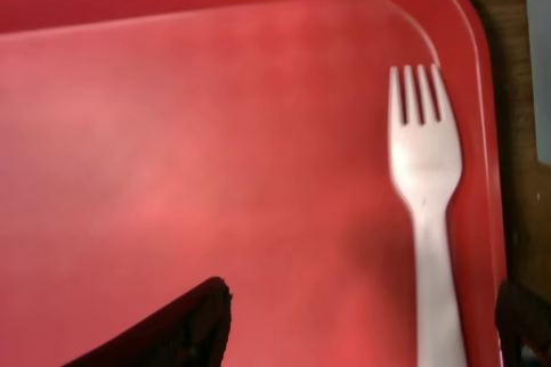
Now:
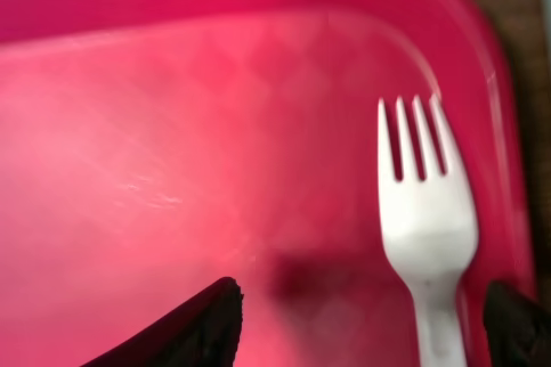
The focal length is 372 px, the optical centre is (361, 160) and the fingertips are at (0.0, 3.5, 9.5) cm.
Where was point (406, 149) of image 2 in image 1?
[412, 103]
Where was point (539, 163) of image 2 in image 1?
[514, 120]
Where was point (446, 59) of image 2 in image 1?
[444, 36]
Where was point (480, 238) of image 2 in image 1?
[464, 168]
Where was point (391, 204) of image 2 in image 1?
[399, 141]
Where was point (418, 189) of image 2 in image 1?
[419, 130]
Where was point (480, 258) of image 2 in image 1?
[464, 186]
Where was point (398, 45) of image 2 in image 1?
[409, 23]
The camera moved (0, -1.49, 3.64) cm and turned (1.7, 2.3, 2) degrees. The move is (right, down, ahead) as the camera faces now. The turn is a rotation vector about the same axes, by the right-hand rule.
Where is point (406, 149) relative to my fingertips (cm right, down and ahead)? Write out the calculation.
Match in image 1: (412, 103)
Lens distortion: small
With the camera's turn undone = (412, 103) rotated by (-1.7, -2.3, -2) degrees = (395, 113)
Parallax in y = 113 - 149 = -36 px
Pixels from centre = 113 - 160 = -47 px
Depth = (focal length * move down - pixels from centre * move ahead) / parallax = (372 * (-1.49) - (-47) * 3.64) / (-36) = (-554.28 - (-171.08)) / (-36) = -383.2 / (-36) = 10.6 cm
Right of the camera = (x - centre x) * depth / focal length = (406 - 361) * 10.6 / 372 = 1.3 cm
Down from the camera = (y - centre y) * depth / focal length = (149 - 160) * 10.6 / 372 = -0.3 cm
From the fingertips = (right, down, depth) - fingertips = (1.3, -0.3, 10.6) - (0.0, 3.5, 9.5) = (1.3, -3.8, 1.1) cm
Between the fingers? no
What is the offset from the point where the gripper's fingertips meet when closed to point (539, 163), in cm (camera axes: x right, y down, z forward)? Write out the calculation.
Match in image 1: (514, 120)
Lens distortion: small
With the camera's turn undone = (514, 120) rotated by (-1.7, -2.3, -2) degrees = (495, 127)
Parallax in x = 495 - 539 = -44 px
Pixels from centre = 495 - 361 = 134 px
Depth = (focal length * move right - pixels from centre * move ahead) / parallax = (372 * 0 - 134 * 3.64) / (-44) = (0 - 487.76) / (-44) = -487.76 / (-44) = 11.1 cm
Right of the camera = (x - centre x) * depth / focal length = (539 - 361) * 11.1 / 372 = 5.3 cm
Down from the camera = (y - centre y) * depth / focal length = (163 - 160) * 11.1 / 372 = 0.1 cm
From the fingertips = (right, down, depth) - fingertips = (5.3, 0.1, 11.1) - (0.0, 3.5, 9.5) = (5.3, -3.4, 1.6) cm
Between the fingers? no
